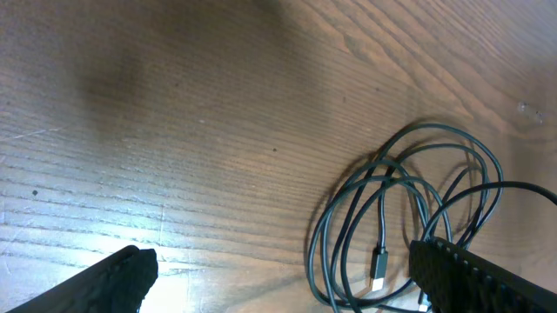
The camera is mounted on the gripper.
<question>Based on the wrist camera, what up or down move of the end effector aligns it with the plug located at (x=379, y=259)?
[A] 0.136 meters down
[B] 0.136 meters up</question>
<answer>[A]</answer>
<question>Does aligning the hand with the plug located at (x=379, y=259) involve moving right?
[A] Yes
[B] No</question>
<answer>[A]</answer>
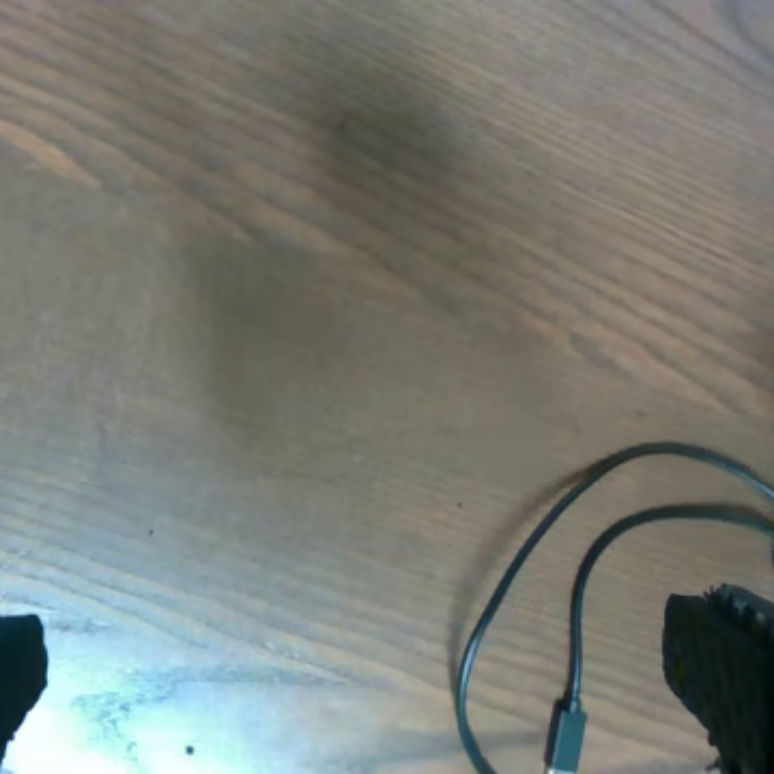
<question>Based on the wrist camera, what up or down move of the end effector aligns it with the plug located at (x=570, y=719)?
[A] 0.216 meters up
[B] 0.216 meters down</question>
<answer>[B]</answer>
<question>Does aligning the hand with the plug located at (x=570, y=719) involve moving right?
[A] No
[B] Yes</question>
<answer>[B]</answer>
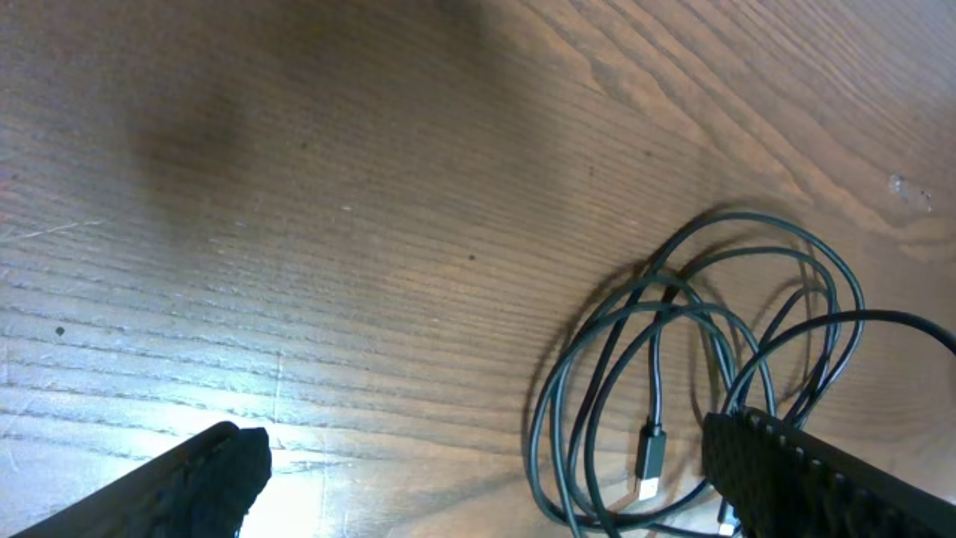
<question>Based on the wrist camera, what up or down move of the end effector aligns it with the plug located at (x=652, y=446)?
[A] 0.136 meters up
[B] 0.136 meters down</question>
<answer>[B]</answer>
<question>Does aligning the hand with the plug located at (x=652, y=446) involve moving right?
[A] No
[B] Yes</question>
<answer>[B]</answer>
